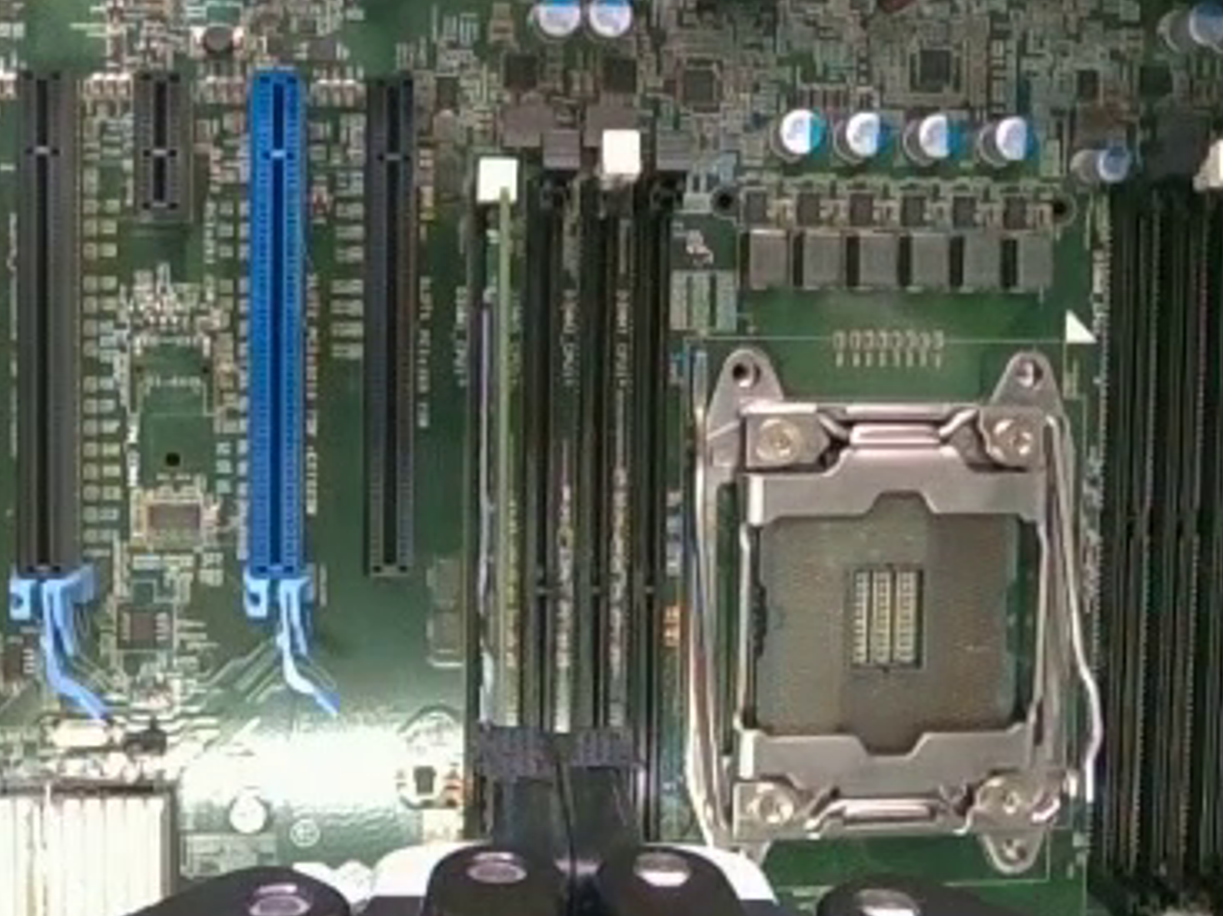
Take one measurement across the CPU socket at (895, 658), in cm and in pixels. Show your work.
Actual size ≈ 8.3 cm
Endpoints: (891, 831), (901, 405)
Size in pixels = sqrt((901 - 891)^2 + (831 - 405)^2) = 426 px
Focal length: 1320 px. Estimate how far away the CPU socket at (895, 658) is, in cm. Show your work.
Depth = focal length * actual size / size in pixels = 1320 * 8.3 / 426 = 25.7 cm
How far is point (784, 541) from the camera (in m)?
0.250
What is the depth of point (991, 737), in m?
0.254
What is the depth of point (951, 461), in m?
0.248
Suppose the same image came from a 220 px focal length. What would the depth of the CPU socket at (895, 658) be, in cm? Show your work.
Depth = focal length * actual size / size in pixels = 220 * 8.3 / 426 = 4.3 cm
